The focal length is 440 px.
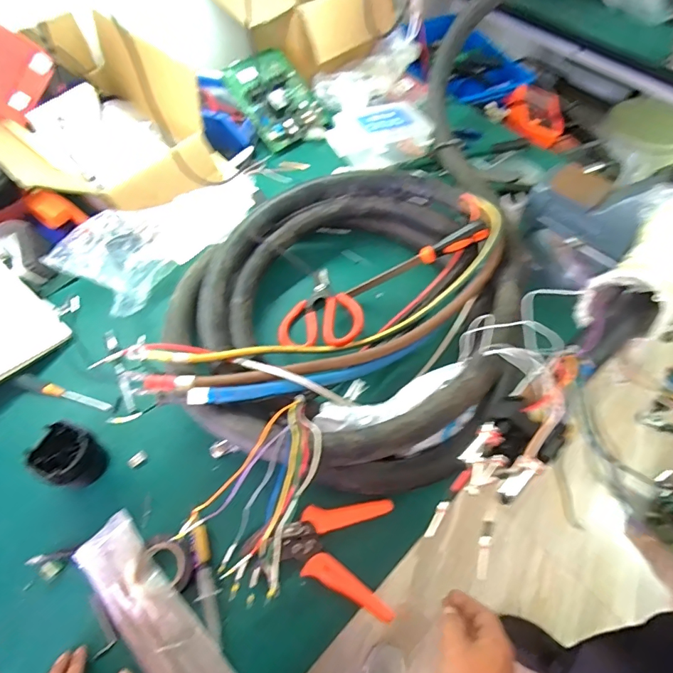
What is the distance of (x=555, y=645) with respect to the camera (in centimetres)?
112.6

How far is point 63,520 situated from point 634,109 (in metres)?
2.261

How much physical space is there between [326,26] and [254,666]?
1096 mm

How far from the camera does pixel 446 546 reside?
134.2cm

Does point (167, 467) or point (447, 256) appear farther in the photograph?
point (447, 256)

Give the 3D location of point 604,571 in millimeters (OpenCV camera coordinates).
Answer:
(793, 696, 1310)

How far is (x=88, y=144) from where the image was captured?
0.791 meters

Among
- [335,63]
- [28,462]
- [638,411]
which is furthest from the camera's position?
[638,411]

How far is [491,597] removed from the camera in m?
1.290

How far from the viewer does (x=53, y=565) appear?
52.9 centimetres

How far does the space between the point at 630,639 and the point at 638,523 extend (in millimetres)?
735

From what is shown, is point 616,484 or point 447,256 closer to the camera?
point 616,484

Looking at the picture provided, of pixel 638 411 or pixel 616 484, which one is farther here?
pixel 638 411

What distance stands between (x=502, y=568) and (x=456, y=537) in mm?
156

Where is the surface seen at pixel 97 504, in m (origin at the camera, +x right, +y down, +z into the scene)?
(-0.316, 0.222, 0.585)

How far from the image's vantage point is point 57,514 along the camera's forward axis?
0.576 meters

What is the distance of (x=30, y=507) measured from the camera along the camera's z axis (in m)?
0.586

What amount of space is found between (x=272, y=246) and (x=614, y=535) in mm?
1355

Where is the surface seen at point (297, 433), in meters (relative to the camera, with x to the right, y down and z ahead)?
(-0.045, 0.114, 0.517)

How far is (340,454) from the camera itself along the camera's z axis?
50.5 cm

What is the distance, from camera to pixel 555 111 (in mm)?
1170

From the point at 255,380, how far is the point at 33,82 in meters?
0.675

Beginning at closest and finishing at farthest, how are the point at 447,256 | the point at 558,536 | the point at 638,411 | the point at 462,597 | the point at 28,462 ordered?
the point at 462,597 → the point at 28,462 → the point at 447,256 → the point at 558,536 → the point at 638,411
